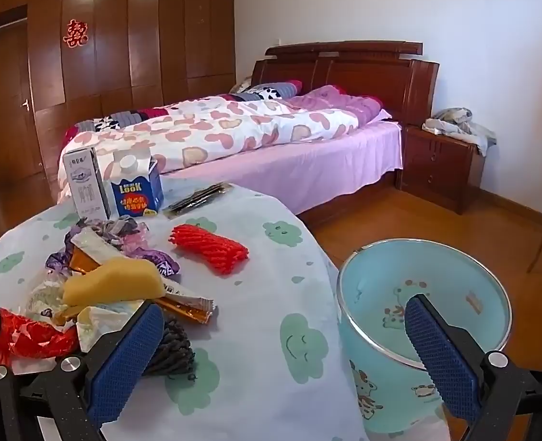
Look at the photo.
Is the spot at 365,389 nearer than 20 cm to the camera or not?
No.
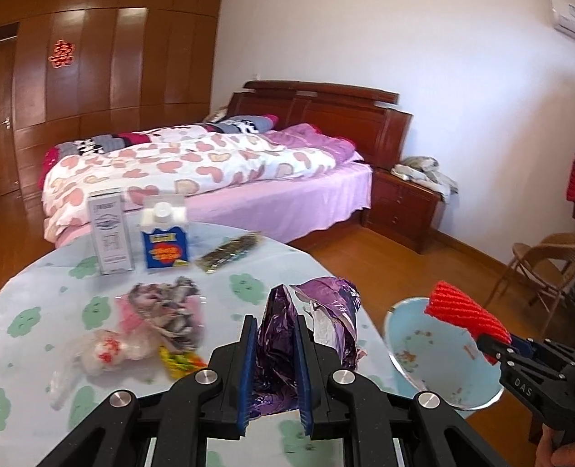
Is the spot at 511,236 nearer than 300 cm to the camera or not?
Yes.
